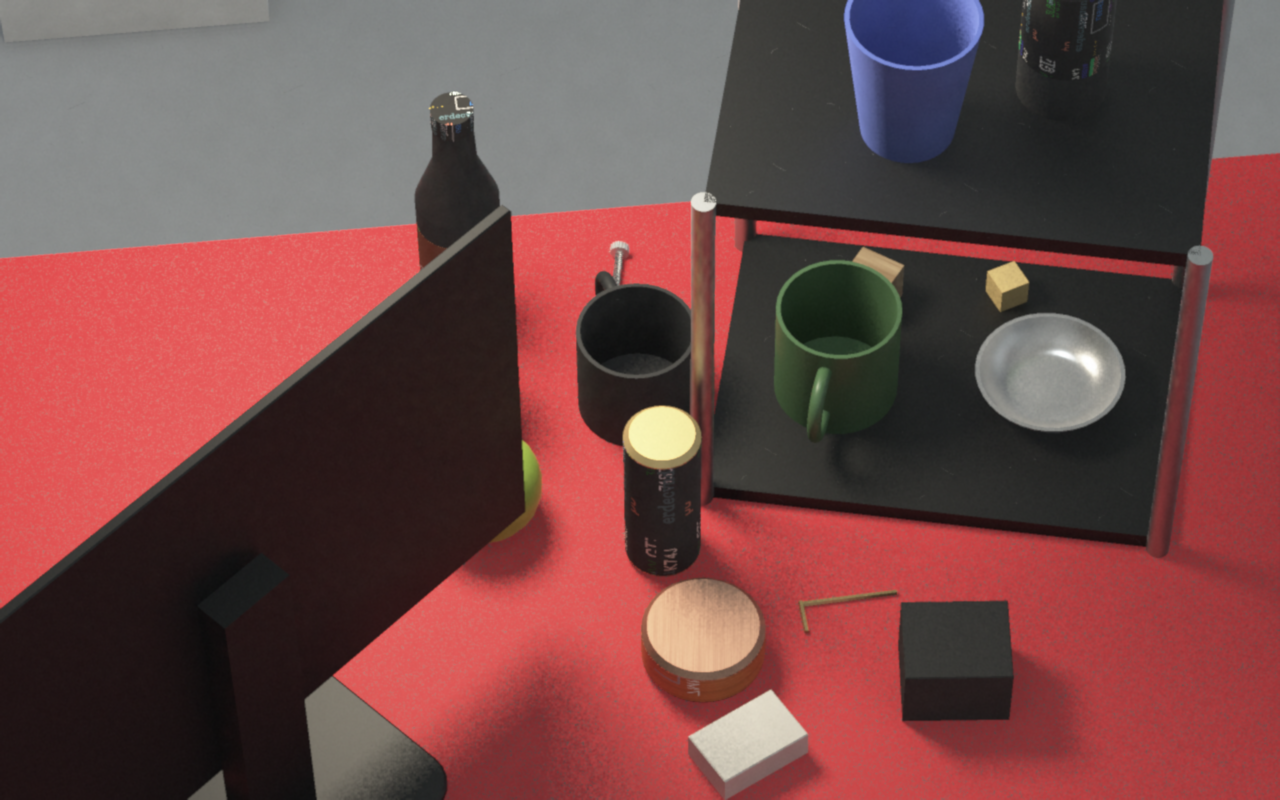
The camera's distance to the block at (1007, 286) comes out to 3.18 m.
The range from the camera to the mug at (837, 347) is 3.17 m.
From where the picture was taken, the can at (662, 490) is about 2.98 m away.
Looking at the spot at (1267, 0) and the bowl at (1050, 372), what sits nearer the lens is the bowl at (1050, 372).
The spot at (644, 298) has a depth from the camera of 3.13 m.
Of the spot at (651, 173) and the spot at (949, 468), the camera is closer to the spot at (949, 468).
Judging by eye, the spot at (905, 335) is 3.18 m from the camera.
